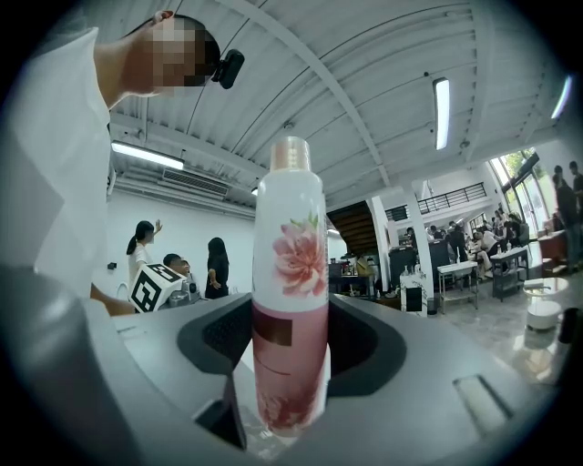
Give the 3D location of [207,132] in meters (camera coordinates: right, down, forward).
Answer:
(-1.143, -1.307, 1.437)

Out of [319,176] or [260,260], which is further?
[319,176]

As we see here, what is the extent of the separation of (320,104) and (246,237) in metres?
3.222

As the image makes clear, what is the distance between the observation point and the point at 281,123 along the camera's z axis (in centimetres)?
147.7

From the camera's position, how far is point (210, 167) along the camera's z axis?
6.978 feet

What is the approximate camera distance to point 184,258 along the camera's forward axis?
2392 mm

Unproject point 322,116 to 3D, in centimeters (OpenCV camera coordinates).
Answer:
(36.4, -139.8, 140.0)

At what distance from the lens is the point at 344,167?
94.26 inches

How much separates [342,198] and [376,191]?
2.881ft

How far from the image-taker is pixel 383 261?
9.042 feet

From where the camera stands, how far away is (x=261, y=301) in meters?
0.078

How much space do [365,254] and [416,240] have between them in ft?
5.502

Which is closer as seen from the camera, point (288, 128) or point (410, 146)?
point (288, 128)

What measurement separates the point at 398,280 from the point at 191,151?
436.9 cm

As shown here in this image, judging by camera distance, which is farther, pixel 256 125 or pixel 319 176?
pixel 319 176

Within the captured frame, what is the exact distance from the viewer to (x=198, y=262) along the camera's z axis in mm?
2569

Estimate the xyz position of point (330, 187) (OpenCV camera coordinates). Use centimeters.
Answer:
(78.7, -89.4, 274.7)

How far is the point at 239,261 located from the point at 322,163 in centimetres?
287.6

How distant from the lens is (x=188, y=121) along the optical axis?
1201mm

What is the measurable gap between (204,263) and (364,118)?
3824 millimetres

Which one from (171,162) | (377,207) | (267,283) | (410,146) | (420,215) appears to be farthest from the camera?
(377,207)

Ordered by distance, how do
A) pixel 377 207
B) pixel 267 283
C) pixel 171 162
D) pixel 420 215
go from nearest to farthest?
1. pixel 267 283
2. pixel 171 162
3. pixel 420 215
4. pixel 377 207

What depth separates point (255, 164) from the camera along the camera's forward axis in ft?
7.139
